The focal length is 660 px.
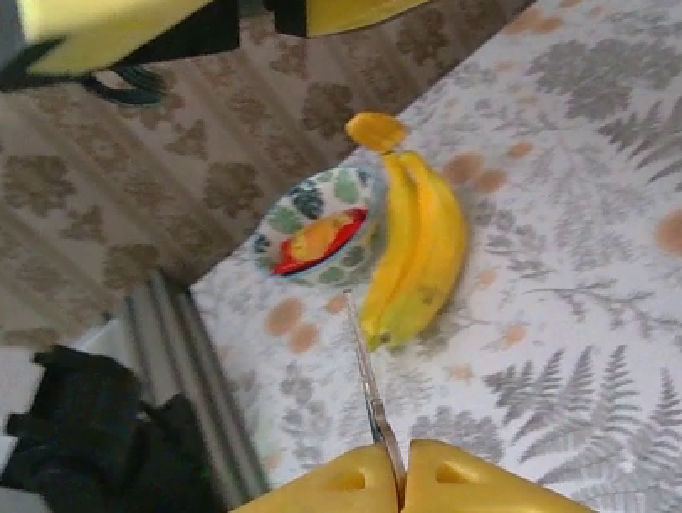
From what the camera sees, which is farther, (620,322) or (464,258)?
(464,258)

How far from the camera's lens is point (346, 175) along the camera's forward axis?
1.892ft

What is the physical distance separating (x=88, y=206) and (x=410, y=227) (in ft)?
1.217

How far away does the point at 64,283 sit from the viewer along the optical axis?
0.729m

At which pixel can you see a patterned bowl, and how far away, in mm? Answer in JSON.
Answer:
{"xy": [326, 229], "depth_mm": 546}

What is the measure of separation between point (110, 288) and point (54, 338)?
3.23 inches

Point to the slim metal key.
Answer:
[373,391]

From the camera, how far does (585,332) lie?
1.320 ft

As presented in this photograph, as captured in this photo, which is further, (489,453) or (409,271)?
(409,271)

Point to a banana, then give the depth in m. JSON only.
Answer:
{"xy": [410, 246], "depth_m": 0.502}

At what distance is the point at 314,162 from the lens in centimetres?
77.6

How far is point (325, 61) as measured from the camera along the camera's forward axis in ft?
2.382

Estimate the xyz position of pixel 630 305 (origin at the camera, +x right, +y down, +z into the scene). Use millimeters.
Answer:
(180, 30, 397)

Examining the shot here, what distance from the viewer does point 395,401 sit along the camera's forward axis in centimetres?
45.2

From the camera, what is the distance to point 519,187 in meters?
0.520

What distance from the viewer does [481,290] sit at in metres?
0.474

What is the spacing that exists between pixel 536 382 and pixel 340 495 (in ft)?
1.144

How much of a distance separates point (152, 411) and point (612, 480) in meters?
0.310

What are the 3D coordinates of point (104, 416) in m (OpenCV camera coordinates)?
(-0.143, 0.097, 0.414)

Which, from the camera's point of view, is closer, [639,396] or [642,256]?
[639,396]
